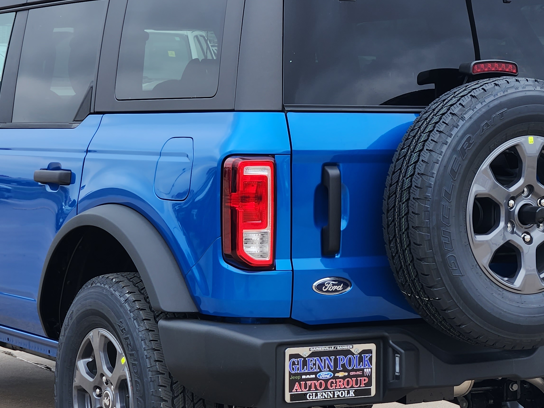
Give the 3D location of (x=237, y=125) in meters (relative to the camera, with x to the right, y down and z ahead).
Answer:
(-0.11, -0.25, 3.64)

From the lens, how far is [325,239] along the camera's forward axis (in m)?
3.67

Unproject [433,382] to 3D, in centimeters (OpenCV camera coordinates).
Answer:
(53, 58, 375)

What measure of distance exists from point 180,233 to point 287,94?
22.4 inches

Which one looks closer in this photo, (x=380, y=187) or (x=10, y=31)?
(x=380, y=187)

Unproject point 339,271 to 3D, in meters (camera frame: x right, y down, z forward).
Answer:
(0.22, 0.22, 3.68)

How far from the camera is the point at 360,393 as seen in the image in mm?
3666

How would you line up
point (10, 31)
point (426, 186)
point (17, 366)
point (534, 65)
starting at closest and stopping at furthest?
point (426, 186) → point (534, 65) → point (10, 31) → point (17, 366)

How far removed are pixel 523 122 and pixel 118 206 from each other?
142 cm

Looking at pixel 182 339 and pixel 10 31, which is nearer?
pixel 182 339

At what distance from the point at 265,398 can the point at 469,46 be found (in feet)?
4.76

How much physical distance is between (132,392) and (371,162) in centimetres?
112

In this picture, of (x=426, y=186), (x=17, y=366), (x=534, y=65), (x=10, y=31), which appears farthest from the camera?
(x=17, y=366)

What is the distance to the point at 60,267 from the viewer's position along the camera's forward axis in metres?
4.51

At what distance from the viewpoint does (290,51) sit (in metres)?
3.75

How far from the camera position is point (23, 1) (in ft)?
16.7

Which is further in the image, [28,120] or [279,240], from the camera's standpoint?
[28,120]

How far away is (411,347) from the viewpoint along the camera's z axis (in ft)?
12.2

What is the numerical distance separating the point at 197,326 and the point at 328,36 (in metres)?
1.05

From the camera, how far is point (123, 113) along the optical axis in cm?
426

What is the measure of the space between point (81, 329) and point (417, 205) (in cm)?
140

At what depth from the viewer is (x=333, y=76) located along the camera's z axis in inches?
150

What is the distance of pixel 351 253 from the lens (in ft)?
12.2
